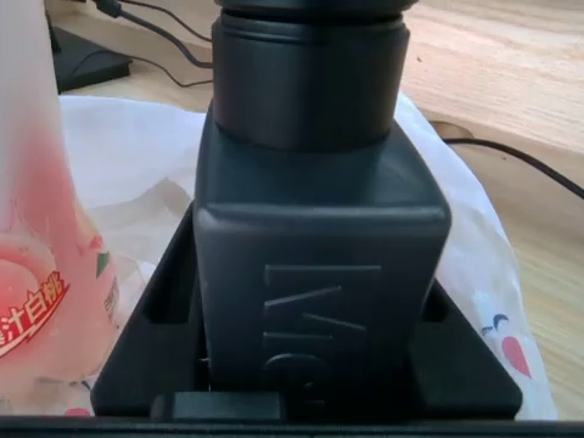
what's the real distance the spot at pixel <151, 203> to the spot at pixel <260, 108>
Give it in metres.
Just about 0.208 m.
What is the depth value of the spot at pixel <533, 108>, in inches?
14.6 in, roughly.
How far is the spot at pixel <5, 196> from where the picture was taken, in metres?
The spot at pixel <5, 196> sits about 0.107 m away.
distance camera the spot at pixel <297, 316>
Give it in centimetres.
Somewhere near 6.4 cm.
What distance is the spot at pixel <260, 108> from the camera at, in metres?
0.061 m from the camera.
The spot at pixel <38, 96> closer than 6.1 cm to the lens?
no
